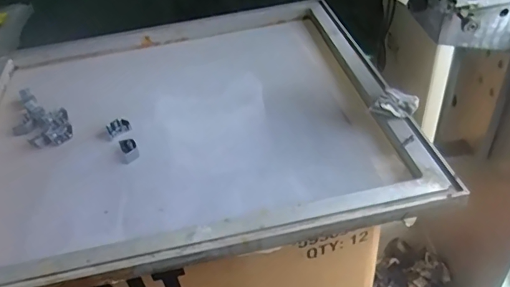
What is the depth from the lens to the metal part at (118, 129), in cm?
71.0
